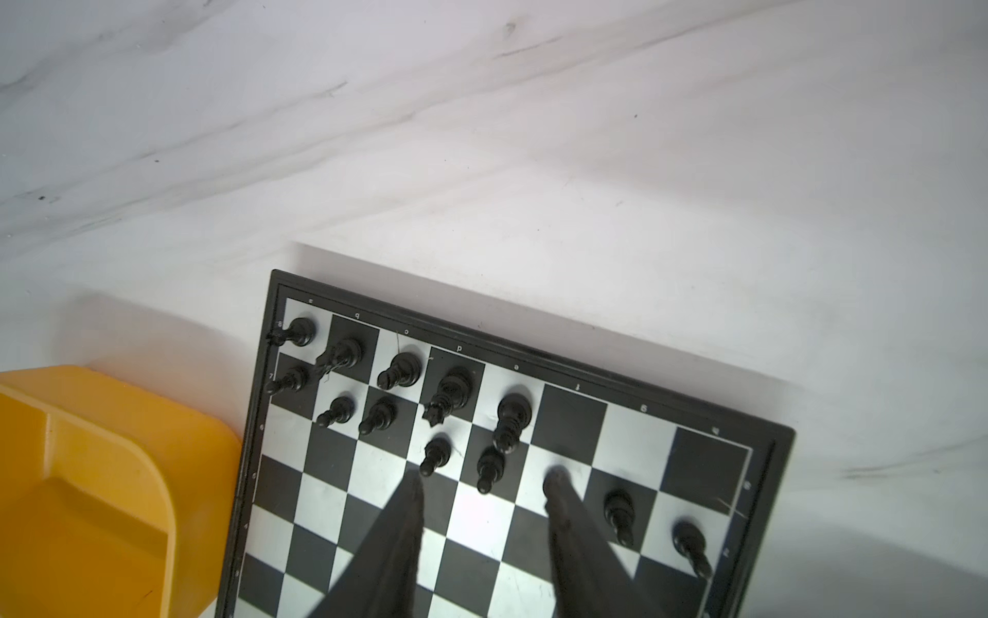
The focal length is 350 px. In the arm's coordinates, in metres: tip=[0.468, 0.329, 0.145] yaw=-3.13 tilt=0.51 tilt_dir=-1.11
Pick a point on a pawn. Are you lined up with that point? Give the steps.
Pawn: pixel (489, 464)
Where the gripper would land: (521, 382)
Offset right in the image ≈ -0.017 m
Offset up in the image ≈ -0.043 m
Image right, in the arm's axes = (cos(yaw), sin(yaw)) = (cos(-3.13), sin(-3.13)) = (-1.000, -0.012)
Image up, in the arm's axes = (-sin(yaw), cos(yaw)) = (0.012, -1.000)
Move = offset right · image right + offset up · image up = -0.017 · (-1.000, -0.012) + (-0.043) · (0.012, -1.000) = (0.016, 0.043) m
New position = tip + move = (0.468, 0.329) + (0.016, 0.043) = (0.484, 0.372) m
Length of the move = √(0.016² + 0.043²) = 0.046 m
Lined up (within 0.02 m)? 0.046 ≥ 0.02, so no
